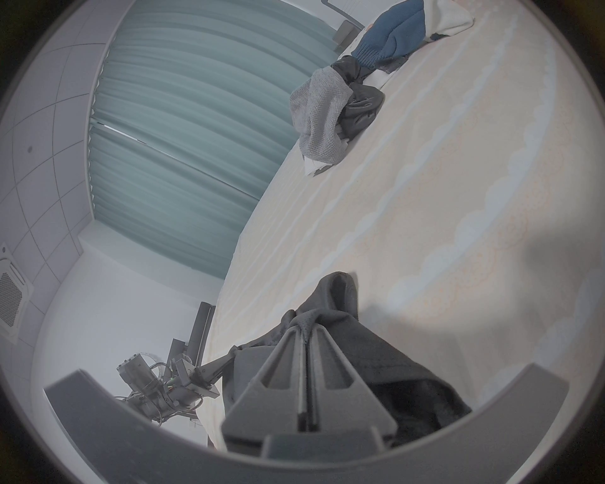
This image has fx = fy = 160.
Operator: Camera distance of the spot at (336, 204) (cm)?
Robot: 21.0 centimetres.
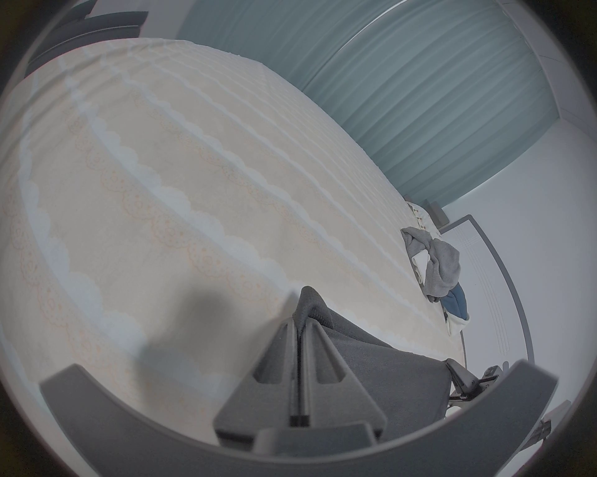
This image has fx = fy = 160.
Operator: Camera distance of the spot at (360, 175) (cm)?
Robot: 43.8 centimetres.
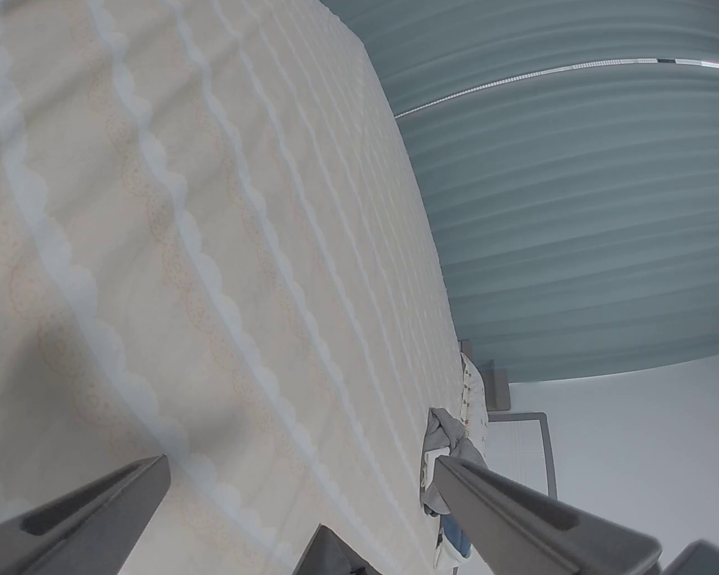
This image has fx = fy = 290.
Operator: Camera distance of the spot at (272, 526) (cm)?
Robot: 15.6 centimetres.
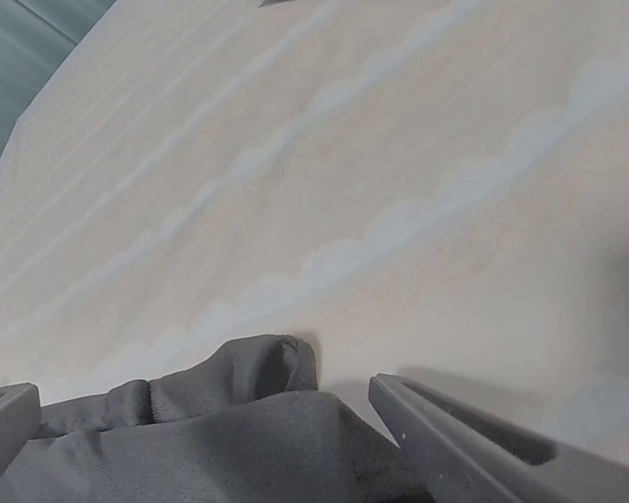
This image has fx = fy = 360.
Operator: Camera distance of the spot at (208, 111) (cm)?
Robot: 22.7 centimetres.
